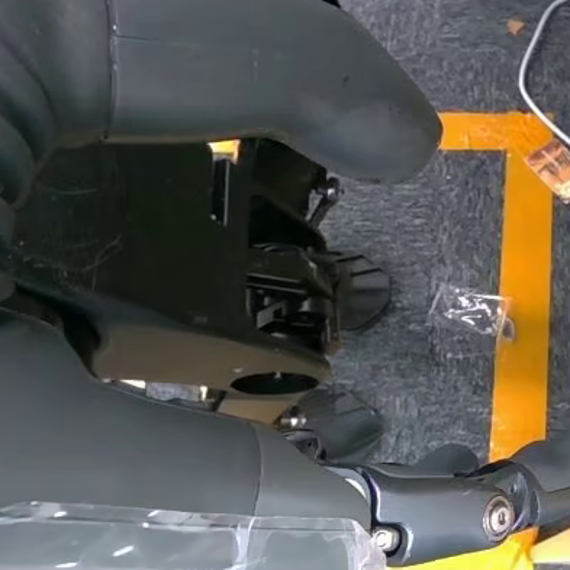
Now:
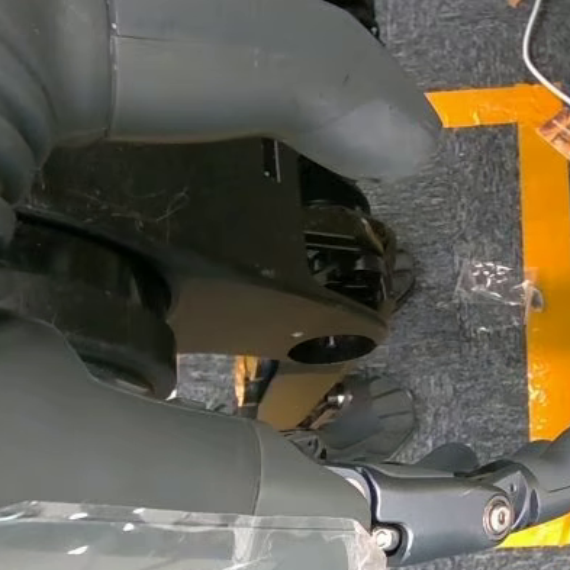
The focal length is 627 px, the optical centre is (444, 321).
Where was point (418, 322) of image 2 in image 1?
[389, 342]
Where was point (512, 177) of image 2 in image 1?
[496, 205]
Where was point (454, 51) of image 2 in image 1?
[451, 73]
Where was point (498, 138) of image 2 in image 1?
[486, 164]
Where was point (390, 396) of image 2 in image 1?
[355, 414]
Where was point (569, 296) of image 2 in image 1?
[540, 329]
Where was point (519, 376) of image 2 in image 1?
[484, 404]
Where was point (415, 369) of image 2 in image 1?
[382, 388]
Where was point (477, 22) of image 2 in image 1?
[477, 46]
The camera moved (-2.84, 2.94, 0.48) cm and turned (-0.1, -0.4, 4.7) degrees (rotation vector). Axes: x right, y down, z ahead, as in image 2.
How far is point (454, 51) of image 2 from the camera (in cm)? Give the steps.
In image 1: (451, 73)
Lens distortion: small
Without the rotation = (451, 73) rotated by (0.1, 0.4, -4.7) degrees = (435, 72)
Disparity in y = 72 - 51 = 21 px
Pixels from centre = 72 - 321 = -249 px
Depth = (focal length × move down - pixels from centre × move ahead) / disparity = (627 × 2.94 - (-249) × 0.48) / 21 = (1843.38 - (-119.52)) / 21 = 1962.9 / 21 = 93.5 cm
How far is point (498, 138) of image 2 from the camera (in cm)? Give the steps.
In image 1: (486, 164)
Lens distortion: small
Without the rotation = (486, 164) rotated by (0.1, 0.4, -4.7) degrees = (477, 160)
Disparity in y = 160 - 138 = 22 px
Pixels from centre = 160 - 321 = -161 px
Depth = (focal length × move down - pixels from centre × move ahead) / disparity = (627 × 2.94 - (-161) × 0.48) / 22 = (1843.38 - (-77.28)) / 22 = 1920.66 / 22 = 87.3 cm
